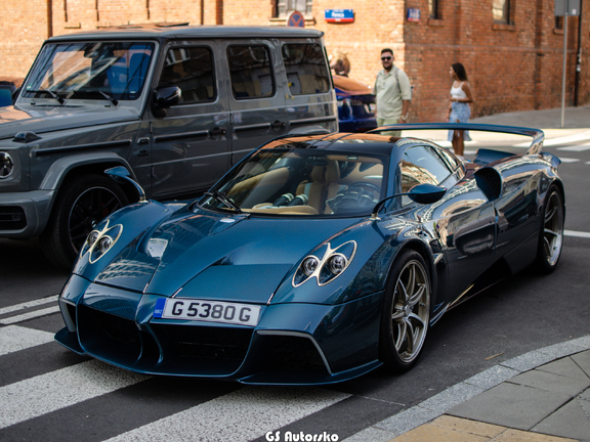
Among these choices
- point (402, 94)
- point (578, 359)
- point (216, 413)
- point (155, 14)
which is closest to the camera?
point (216, 413)

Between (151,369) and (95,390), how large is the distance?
0.43 metres

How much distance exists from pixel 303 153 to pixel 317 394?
1.84 m

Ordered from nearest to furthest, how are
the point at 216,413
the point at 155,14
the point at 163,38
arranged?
1. the point at 216,413
2. the point at 163,38
3. the point at 155,14

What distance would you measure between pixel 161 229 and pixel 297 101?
434 centimetres

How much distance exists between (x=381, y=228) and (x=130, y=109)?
356cm

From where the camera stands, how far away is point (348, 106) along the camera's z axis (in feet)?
43.3

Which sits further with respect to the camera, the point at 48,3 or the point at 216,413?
the point at 48,3

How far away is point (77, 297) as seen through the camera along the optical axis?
14.1 feet

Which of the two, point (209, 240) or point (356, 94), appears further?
point (356, 94)

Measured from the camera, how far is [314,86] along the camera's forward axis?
904cm

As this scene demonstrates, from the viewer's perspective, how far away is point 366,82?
71.1 feet

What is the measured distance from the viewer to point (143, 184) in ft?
23.5

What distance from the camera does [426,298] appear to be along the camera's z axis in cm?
456

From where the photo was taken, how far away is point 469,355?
4.65 m

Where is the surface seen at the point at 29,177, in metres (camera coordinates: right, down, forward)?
(-2.19, -0.36, 6.37)

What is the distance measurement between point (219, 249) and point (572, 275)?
370 cm

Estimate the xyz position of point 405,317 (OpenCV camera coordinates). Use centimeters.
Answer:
(62, 55, 437)

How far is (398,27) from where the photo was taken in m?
21.0

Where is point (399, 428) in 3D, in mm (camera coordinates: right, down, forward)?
(492, 972, 3605)

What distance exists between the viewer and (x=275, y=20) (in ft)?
75.8

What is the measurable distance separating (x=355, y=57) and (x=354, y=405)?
1888 centimetres

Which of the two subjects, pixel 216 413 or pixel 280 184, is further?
pixel 280 184
